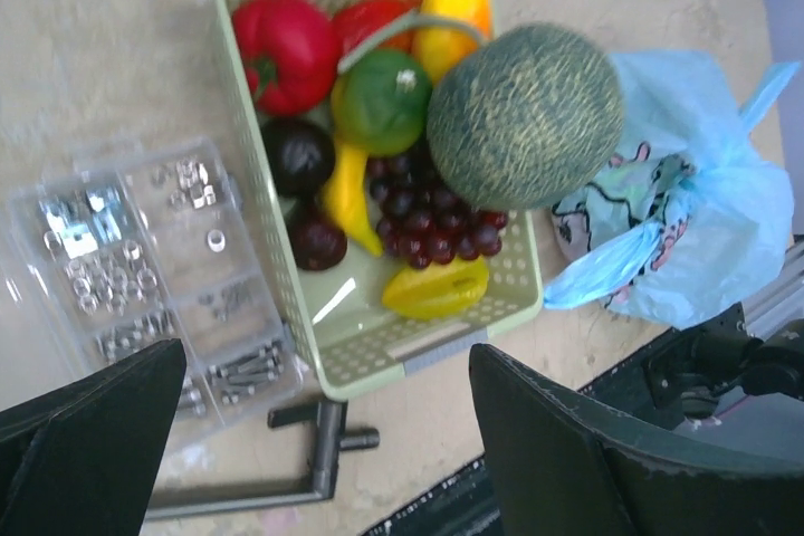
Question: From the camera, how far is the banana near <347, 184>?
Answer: Roughly 37.7 cm.

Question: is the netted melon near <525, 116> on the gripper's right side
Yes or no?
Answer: Yes

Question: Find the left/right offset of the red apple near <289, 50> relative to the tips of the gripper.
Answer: 3.0 cm left, more or less.

